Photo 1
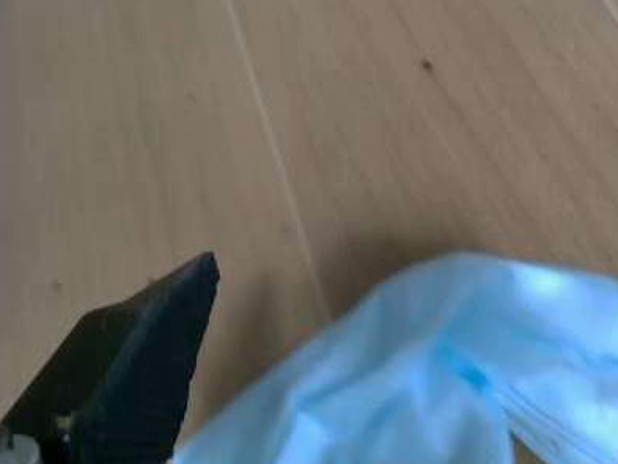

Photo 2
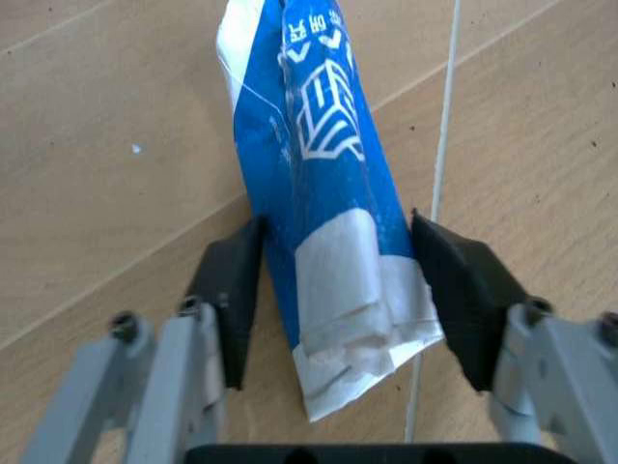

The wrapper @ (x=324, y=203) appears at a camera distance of 10.4 centimetres.
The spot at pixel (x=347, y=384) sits 12.1 centimetres from the camera.
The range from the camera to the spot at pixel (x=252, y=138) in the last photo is 13.8 centimetres.
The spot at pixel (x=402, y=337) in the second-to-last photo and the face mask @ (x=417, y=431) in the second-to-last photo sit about 2.3 centimetres from each other.
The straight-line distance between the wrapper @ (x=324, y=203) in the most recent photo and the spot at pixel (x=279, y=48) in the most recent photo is 5.7 centimetres.
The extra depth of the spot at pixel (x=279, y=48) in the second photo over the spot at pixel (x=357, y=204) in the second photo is 2.5 centimetres.
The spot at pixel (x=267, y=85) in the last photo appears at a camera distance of 13.1 centimetres.
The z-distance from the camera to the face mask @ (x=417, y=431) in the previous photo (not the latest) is 15.5 centimetres.
